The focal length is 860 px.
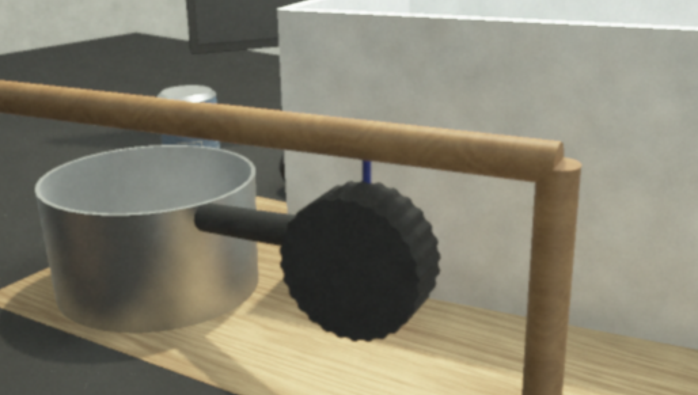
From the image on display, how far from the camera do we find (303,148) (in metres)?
0.32

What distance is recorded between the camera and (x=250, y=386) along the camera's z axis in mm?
566

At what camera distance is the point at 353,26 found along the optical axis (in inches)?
24.97

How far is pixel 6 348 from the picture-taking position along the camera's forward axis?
2.030 ft

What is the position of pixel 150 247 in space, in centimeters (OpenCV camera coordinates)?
(-14.2, 3.6, 61.2)

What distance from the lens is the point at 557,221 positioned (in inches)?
11.15

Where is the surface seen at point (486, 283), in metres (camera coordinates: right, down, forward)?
(0.105, 0.065, 0.655)

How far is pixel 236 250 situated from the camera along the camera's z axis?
657 millimetres

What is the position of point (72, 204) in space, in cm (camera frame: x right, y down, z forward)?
(-23.3, 0.6, 72.3)

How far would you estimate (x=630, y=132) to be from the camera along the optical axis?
57.2 cm

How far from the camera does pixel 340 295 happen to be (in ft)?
1.03

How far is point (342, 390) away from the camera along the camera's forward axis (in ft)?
1.83
